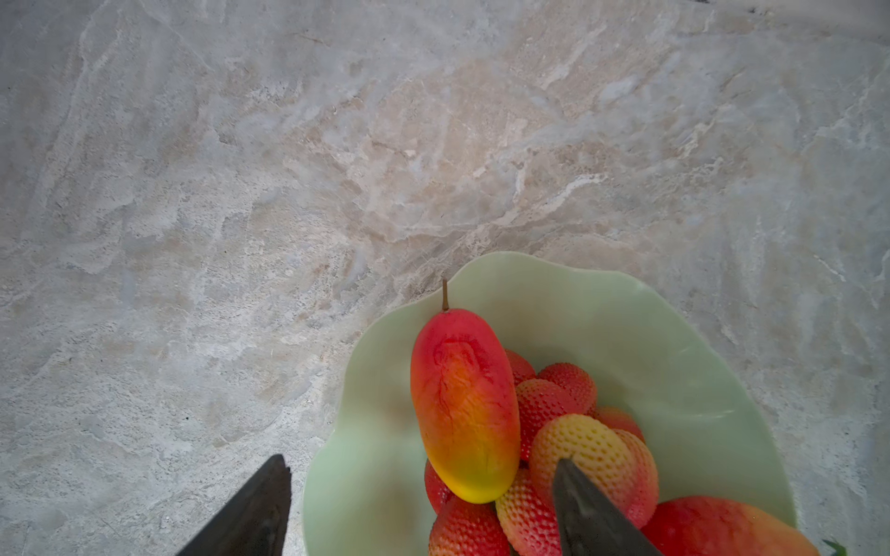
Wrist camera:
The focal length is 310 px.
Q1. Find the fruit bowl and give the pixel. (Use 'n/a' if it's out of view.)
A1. [626, 327]

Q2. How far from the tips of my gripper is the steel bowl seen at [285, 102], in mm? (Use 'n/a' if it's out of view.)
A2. n/a

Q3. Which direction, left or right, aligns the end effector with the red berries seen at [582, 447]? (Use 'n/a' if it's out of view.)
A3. right

